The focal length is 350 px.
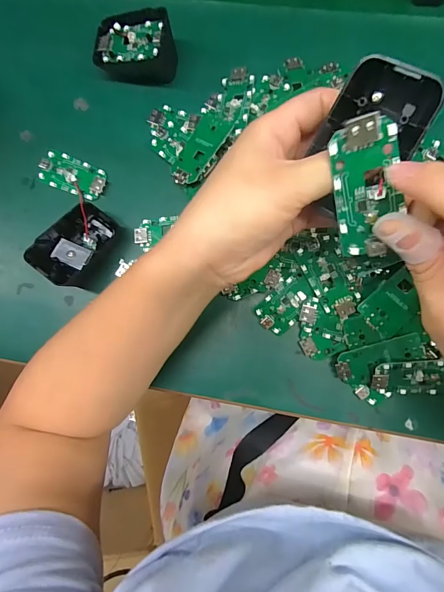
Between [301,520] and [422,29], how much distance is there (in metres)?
0.399

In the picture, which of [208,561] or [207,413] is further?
[207,413]

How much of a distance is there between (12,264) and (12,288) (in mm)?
22

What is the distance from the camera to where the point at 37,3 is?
1.102 feet

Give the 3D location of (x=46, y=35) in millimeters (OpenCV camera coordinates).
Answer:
(-170, -252, 337)

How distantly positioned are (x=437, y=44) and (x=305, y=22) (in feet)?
0.379

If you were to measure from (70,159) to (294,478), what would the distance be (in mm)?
352

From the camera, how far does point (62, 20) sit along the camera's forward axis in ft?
1.095

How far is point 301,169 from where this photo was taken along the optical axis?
162 mm

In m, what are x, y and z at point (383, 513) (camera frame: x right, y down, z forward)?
(0.130, 0.175, 0.281)

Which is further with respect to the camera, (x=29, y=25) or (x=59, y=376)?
(x=29, y=25)

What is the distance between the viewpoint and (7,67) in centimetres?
33.6

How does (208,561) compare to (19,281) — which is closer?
(208,561)

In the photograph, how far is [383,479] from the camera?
0.301 m

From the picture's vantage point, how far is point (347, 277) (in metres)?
0.268

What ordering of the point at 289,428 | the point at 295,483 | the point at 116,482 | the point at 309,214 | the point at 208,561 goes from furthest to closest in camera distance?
the point at 116,482 > the point at 289,428 > the point at 295,483 > the point at 309,214 > the point at 208,561

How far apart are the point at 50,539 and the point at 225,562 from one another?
89 millimetres

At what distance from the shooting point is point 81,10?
332mm

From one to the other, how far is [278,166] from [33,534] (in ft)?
0.711

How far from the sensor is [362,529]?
0.628 feet

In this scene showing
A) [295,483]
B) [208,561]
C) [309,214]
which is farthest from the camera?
[295,483]

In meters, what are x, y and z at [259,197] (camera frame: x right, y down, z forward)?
(0.017, -0.045, 0.161)

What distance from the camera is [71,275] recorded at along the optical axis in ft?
0.895
